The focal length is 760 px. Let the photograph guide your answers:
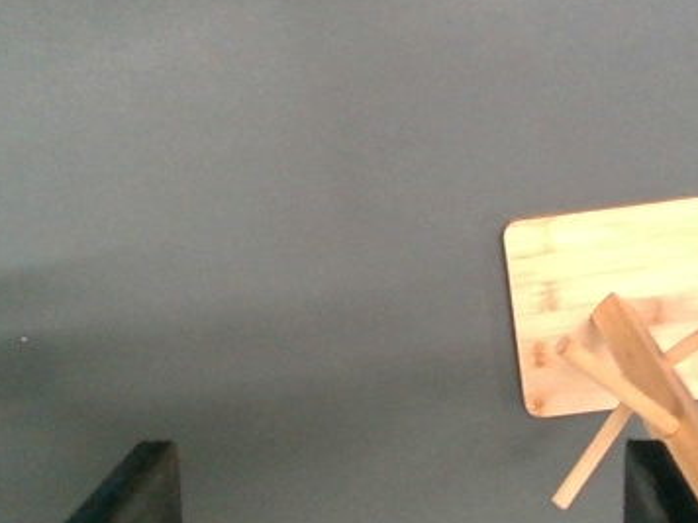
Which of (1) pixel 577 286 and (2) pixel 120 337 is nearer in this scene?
(1) pixel 577 286

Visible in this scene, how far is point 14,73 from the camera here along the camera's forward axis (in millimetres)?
606

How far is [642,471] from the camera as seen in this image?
133mm

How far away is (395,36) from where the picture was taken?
559mm

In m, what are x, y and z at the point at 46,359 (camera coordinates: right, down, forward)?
(-0.246, 0.079, 0.661)

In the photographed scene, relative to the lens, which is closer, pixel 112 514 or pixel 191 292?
pixel 112 514

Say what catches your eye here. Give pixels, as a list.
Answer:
- rack (667, 353)

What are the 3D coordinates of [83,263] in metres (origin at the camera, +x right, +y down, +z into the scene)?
(-0.210, 0.000, 0.636)

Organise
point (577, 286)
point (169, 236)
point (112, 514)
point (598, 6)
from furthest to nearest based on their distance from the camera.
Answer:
point (169, 236) > point (577, 286) > point (598, 6) > point (112, 514)

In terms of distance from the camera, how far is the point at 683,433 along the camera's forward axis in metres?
0.36

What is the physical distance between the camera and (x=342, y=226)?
0.60 metres

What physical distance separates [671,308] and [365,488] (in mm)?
291

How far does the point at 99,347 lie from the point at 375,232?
24.8cm

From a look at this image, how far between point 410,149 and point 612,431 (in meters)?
0.25

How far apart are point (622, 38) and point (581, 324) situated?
0.729 ft

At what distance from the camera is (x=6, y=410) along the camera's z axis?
676mm

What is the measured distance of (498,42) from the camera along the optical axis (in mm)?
550

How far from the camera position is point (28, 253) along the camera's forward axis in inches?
25.21
